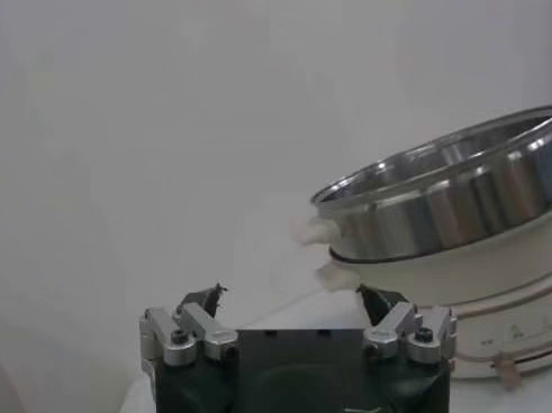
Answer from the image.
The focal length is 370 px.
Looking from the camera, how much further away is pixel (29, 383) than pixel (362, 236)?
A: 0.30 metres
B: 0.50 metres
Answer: A
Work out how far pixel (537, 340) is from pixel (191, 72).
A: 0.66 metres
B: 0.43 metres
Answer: A
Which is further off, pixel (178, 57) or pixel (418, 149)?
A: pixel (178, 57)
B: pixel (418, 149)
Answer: A
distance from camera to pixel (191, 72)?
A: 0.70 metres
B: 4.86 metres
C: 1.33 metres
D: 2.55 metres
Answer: A
